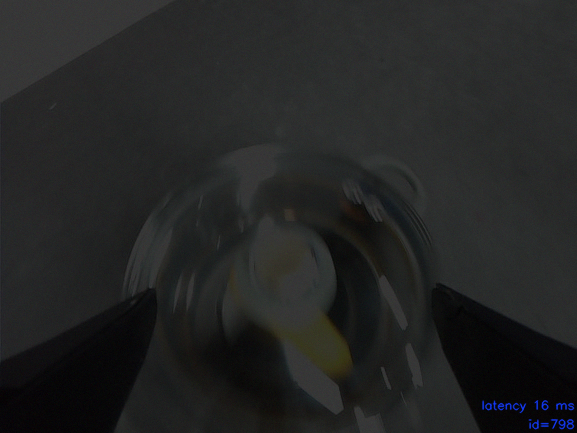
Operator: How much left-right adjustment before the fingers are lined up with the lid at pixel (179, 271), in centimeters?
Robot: left: 10.1
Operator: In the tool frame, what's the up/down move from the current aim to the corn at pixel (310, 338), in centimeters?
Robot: down: 14.9
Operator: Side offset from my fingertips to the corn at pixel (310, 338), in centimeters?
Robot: right: 1.3
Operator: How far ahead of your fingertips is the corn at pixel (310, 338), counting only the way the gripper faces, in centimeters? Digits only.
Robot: 17.7
